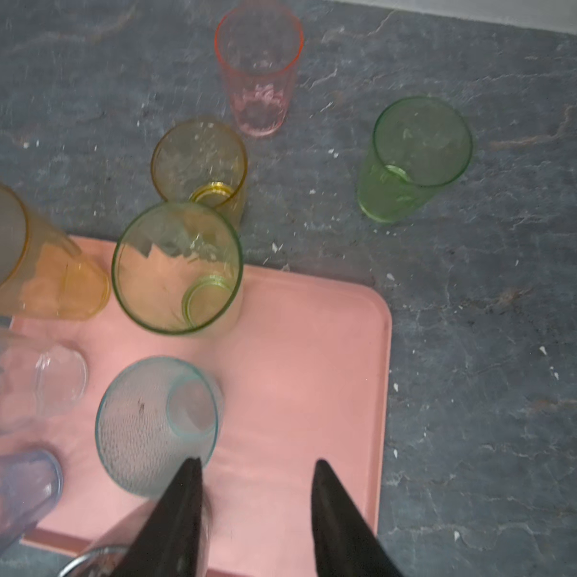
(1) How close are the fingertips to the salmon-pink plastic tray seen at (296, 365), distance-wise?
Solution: Approximately 23 centimeters.
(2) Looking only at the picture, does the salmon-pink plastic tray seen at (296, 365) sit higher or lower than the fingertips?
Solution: Higher.
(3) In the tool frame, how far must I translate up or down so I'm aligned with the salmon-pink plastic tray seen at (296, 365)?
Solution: Down: 12 centimeters.
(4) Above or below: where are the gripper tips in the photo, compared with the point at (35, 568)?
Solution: Above.
